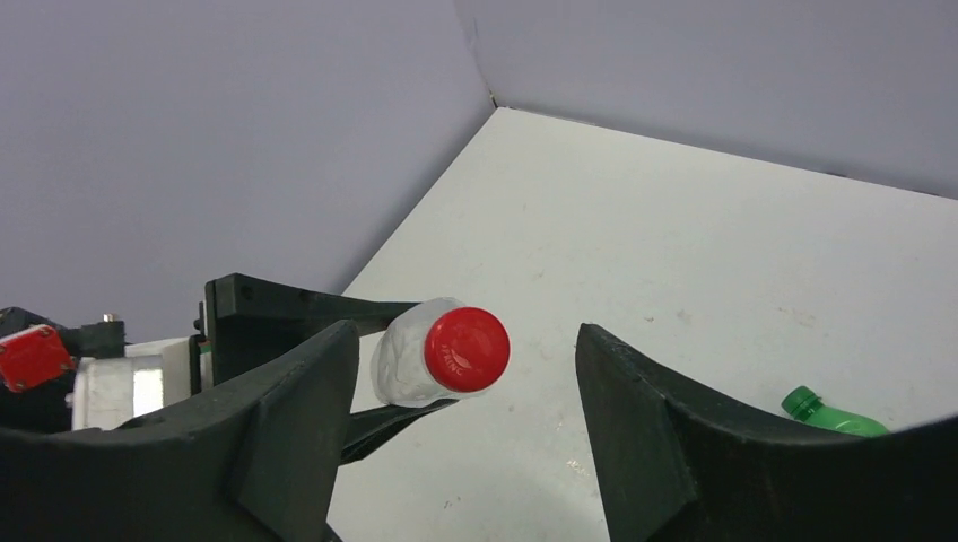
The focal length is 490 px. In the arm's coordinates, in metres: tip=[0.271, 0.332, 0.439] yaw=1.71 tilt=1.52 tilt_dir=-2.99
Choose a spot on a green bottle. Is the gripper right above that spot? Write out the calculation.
Green bottle: at (803, 405)
Where the gripper would land: (497, 369)
Error right in the image ≈ 0.176 m
Error up in the image ≈ 0.094 m (measured parallel to the ground, though from here the point appears below the landing spot)
Image right, in the arm's axes = (cos(yaw), sin(yaw)) = (cos(1.71), sin(1.71)) = (-0.139, 0.990)
Image up, in the arm's axes = (-sin(yaw), cos(yaw)) = (-0.990, -0.139)
Move = error right * image right + error up * image up = 0.176 * (-0.139, 0.990) + 0.094 * (-0.990, -0.139) = (-0.118, 0.161) m
New position = tip + move = (0.271, 0.332) + (-0.118, 0.161) = (0.153, 0.493) m
Length of the move = sqrt((-0.118)^2 + 0.161^2) = 0.200 m
Lined up (within 0.02 m)? 0.200 >= 0.02, so no
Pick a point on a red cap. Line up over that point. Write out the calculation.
Red cap: at (467, 338)
Where the gripper would land: (497, 369)
Error right in the image ≈ -0.009 m
Error up in the image ≈ 0.010 m
Image right, in the arm's axes = (cos(yaw), sin(yaw)) = (cos(1.71), sin(1.71)) = (-0.139, 0.990)
Image up, in the arm's axes = (-sin(yaw), cos(yaw)) = (-0.990, -0.139)
Move = error right * image right + error up * image up = -0.009 * (-0.139, 0.990) + 0.010 * (-0.990, -0.139) = (-0.009, -0.010) m
New position = tip + move = (0.271, 0.332) + (-0.009, -0.010) = (0.262, 0.322) m
Length of the move = sqrt((-0.009)^2 + (-0.010)^2) = 0.013 m
Lined up before the move (within 0.02 m)? 0.013 < 0.02, so yes
